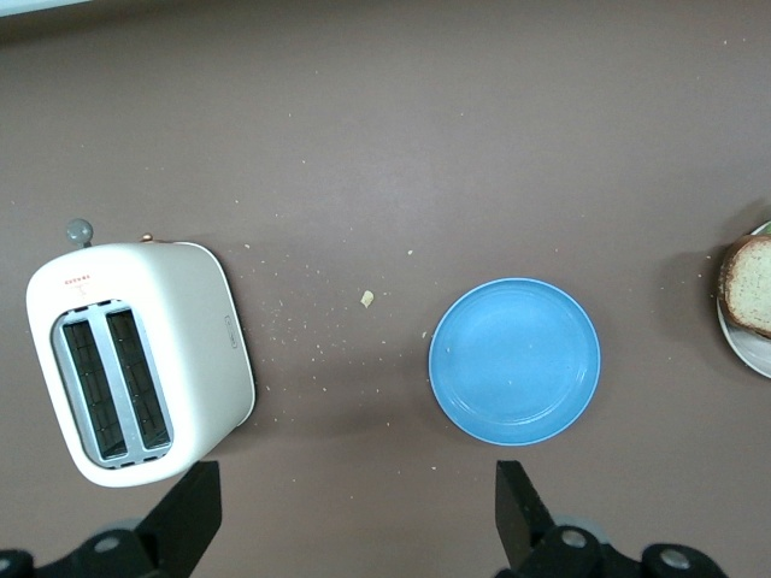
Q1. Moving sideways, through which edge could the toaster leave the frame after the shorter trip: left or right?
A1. left

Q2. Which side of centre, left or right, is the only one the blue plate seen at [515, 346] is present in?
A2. right

